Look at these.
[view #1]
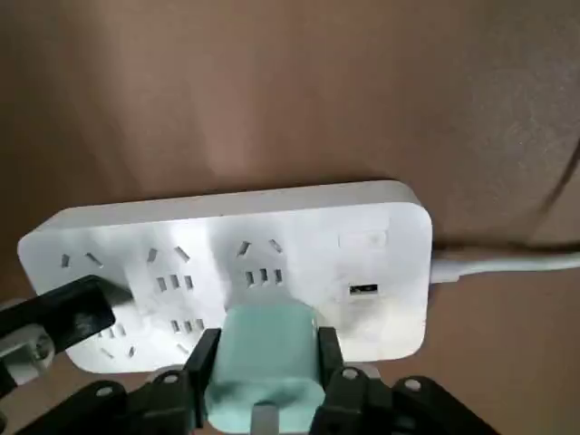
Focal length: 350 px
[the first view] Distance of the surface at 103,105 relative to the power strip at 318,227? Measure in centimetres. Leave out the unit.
10.8
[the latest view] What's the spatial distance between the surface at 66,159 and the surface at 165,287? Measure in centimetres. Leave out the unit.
7.6
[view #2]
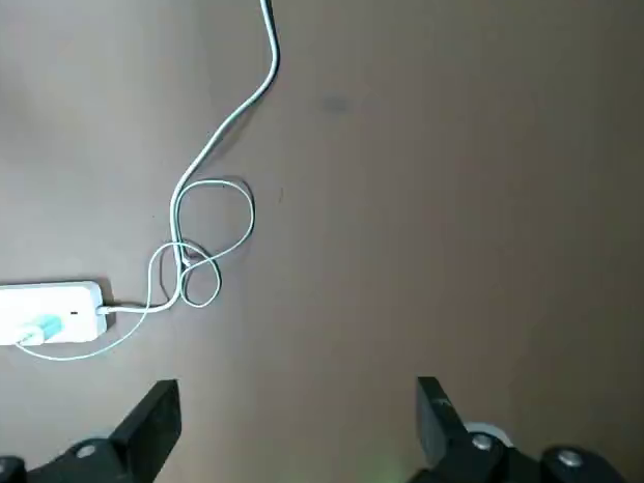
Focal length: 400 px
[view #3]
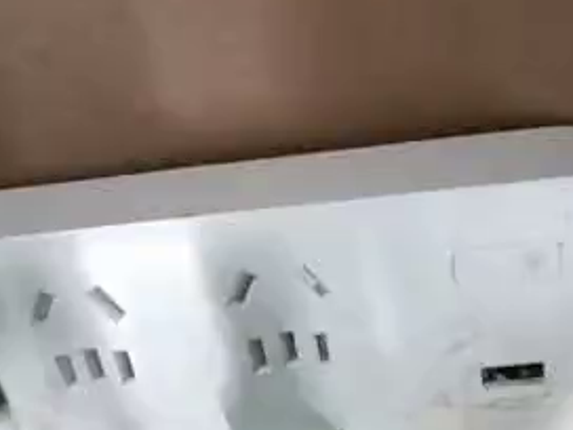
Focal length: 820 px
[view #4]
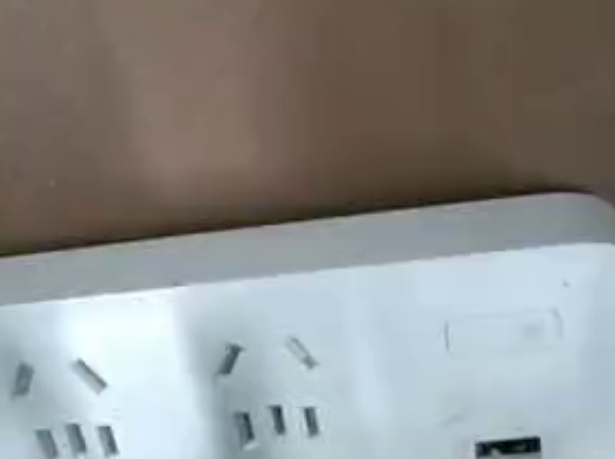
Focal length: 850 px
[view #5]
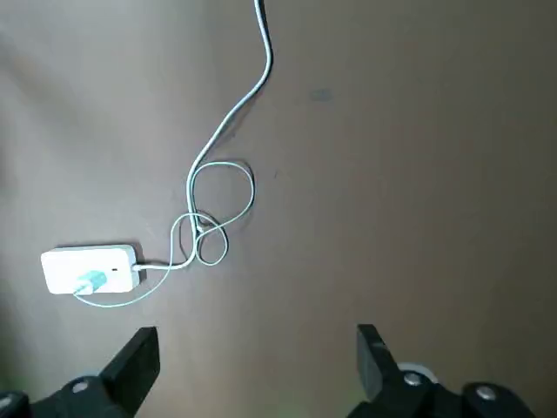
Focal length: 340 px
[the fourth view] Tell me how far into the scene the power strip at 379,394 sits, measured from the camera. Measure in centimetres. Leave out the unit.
15.7
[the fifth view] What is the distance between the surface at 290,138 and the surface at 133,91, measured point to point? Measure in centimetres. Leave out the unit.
29.0
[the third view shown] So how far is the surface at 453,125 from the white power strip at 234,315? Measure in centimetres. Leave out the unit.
6.0
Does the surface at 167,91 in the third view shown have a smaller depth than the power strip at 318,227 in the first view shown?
no
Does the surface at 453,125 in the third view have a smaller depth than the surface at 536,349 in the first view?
yes
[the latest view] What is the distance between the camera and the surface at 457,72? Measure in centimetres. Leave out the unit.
52.9
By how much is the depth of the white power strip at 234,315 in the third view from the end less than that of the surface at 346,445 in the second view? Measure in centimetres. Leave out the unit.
50.5
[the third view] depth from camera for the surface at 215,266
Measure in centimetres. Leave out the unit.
15.6
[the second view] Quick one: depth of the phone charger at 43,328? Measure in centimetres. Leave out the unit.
58.2
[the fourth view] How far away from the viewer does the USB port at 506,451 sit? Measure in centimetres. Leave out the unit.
16.0
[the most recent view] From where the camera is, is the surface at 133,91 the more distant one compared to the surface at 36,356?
no
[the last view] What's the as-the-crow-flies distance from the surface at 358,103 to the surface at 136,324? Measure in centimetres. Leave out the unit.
60.7
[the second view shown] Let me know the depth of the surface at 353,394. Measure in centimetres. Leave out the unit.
64.8
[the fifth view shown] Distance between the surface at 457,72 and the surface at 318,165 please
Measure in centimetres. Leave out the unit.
26.3
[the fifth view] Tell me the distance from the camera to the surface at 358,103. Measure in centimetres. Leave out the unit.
55.5
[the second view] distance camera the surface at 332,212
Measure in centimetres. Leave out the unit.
59.4
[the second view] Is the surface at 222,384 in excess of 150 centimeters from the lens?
no
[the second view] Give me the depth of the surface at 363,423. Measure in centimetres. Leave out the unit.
65.7
